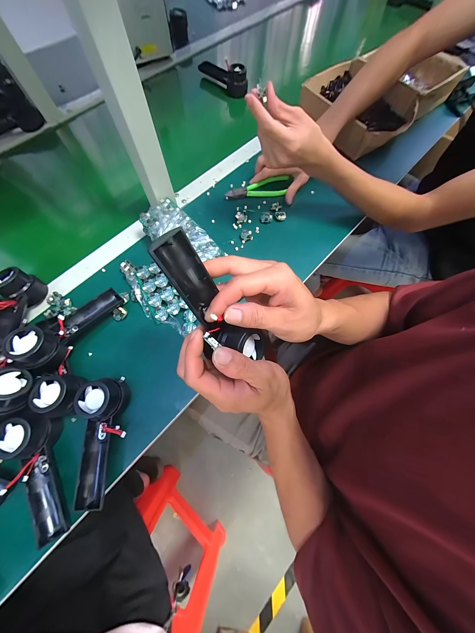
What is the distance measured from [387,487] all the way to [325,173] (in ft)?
1.407

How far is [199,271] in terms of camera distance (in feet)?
0.672

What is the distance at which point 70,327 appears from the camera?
0.344 metres

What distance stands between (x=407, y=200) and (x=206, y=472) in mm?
1070

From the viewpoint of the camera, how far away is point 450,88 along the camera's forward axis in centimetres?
56.3

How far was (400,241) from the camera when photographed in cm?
58.0

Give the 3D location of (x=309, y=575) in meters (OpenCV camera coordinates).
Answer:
(0.078, 0.281, 0.234)

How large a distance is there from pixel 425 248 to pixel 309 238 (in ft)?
1.202

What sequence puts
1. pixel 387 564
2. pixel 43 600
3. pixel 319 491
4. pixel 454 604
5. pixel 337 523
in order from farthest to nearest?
pixel 43 600 > pixel 319 491 > pixel 337 523 > pixel 387 564 > pixel 454 604

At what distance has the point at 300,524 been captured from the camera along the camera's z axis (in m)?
0.268

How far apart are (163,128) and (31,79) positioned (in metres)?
0.494

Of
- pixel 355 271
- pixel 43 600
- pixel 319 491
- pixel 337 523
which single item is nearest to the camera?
pixel 337 523

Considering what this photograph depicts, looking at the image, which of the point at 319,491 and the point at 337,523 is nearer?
the point at 337,523

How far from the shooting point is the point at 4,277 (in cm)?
35.8

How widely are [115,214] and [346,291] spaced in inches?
39.16

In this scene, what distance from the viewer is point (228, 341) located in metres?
0.243

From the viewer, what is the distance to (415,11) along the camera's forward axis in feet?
3.018

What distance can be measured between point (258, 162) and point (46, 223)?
0.974m

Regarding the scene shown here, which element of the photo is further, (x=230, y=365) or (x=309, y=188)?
(x=309, y=188)

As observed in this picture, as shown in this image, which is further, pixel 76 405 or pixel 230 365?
pixel 76 405

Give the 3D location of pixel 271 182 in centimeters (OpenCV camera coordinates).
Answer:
(7.6, -30.0, 48.3)

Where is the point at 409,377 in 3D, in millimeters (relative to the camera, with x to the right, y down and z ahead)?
(173, 61, 217)

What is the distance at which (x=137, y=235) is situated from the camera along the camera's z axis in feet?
1.430
